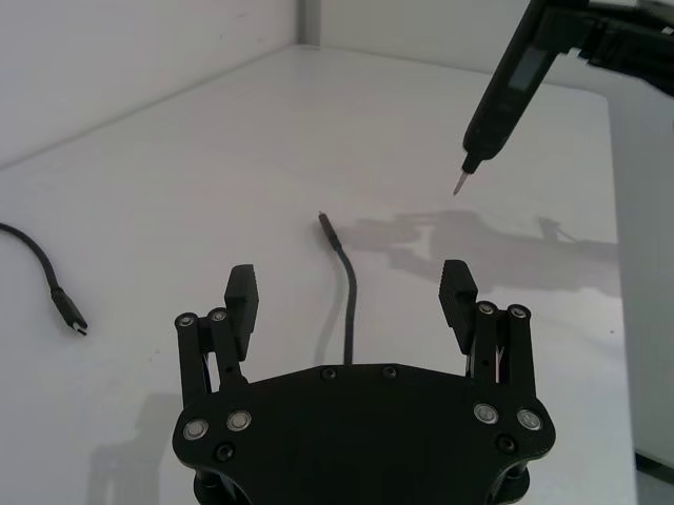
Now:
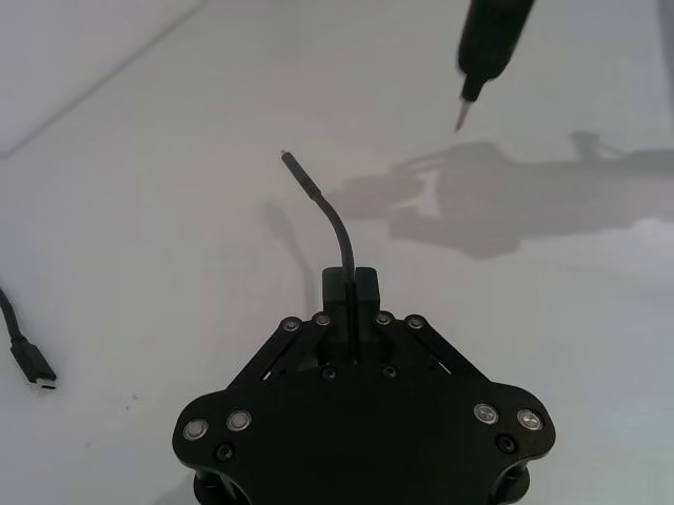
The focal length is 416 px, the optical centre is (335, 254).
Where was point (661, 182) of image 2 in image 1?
[600, 265]
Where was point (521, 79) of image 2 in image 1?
[506, 172]
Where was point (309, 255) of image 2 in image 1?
[321, 268]
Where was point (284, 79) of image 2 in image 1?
[315, 134]
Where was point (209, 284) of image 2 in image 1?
hidden
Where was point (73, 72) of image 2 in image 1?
[131, 90]
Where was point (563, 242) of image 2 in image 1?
[522, 293]
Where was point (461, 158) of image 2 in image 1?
[452, 220]
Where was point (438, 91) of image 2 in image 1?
[440, 168]
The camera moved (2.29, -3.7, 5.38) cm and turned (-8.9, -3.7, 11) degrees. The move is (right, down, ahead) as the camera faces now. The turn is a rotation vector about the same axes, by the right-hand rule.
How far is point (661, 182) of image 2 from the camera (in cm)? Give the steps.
Same point in image 1: (600, 265)
Lens distortion: small
Corrected for the turn = (600, 265) rotated by (8.9, 3.7, -11) degrees = (635, 142)
Parallax in y = 142 − 182 = -40 px
Pixels from centre = 142 − 254 = -112 px
Depth = (focal length × move down − pixels from centre × move ahead) / parallax = (416 × (-3.7) − (-112) × 5.38) / (-40) = (-1539.2 − (-602.56)) / (-40) = -936.64 / (-40) = 23.4 cm
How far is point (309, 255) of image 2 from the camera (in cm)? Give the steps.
Same point in image 1: (321, 268)
Lens distortion: small
Corrected for the turn = (321, 268) rotated by (8.9, 3.7, -11) degrees = (344, 203)
Parallax in y = 203 − 255 = -52 px
Pixels from centre = 203 − 254 = -51 px
Depth = (focal length × move down − pixels from centre × move ahead) / parallax = (416 × (-3.7) − (-51) × 5.38) / (-52) = (-1539.2 − (-274.38)) / (-52) = -1264.82 / (-52) = 24.3 cm
